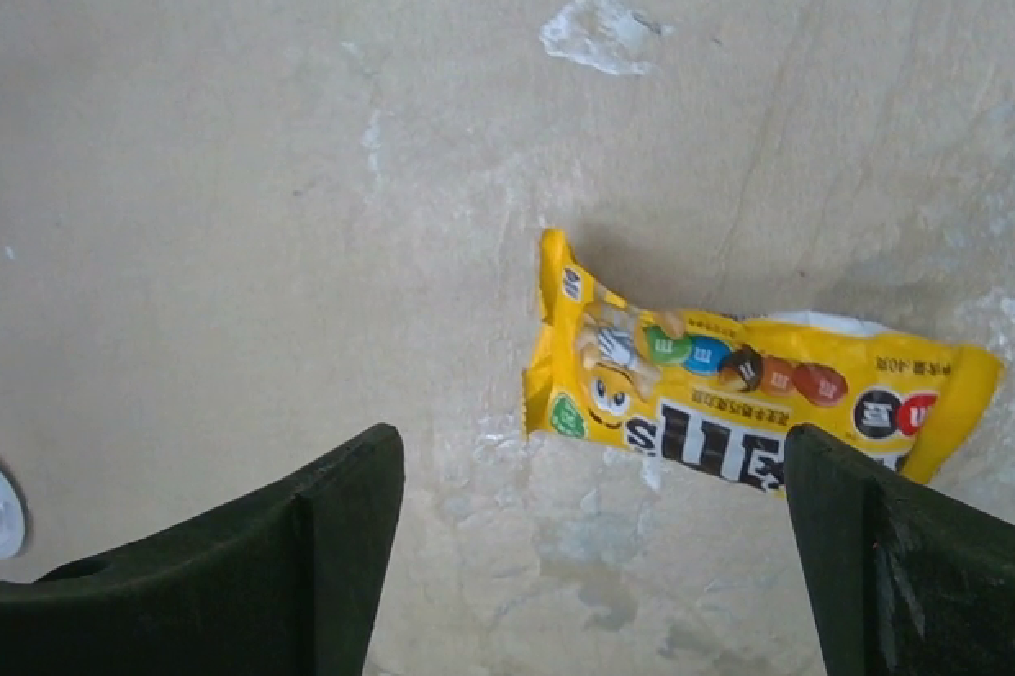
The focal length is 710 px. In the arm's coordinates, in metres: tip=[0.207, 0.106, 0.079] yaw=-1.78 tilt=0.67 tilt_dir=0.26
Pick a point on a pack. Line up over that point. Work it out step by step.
Pack: pixel (753, 390)
Spot straight below the gripper: (649, 375)
Offset right in the picture ~ 0.027 m
Offset up in the picture ~ -0.002 m
Picture right, in the arm's axes = (cos(yaw), sin(yaw)) = (cos(-1.78), sin(-1.78)) = (-0.208, -0.978)
Picture up, in the arm's axes = (-sin(yaw), cos(yaw)) = (0.978, -0.208)
Move = offset right * picture right + offset up * picture up = 0.027 * (-0.208, -0.978) + (-0.002) * (0.978, -0.208) = (-0.008, -0.026) m
New position = tip + move = (0.207, 0.106) + (-0.008, -0.026) = (0.199, 0.080) m
Distance to move = sqrt((-0.008)**2 + (-0.026)**2) = 0.027 m
Lined up before moving (within 0.02 m)? 0.027 >= 0.02, so no
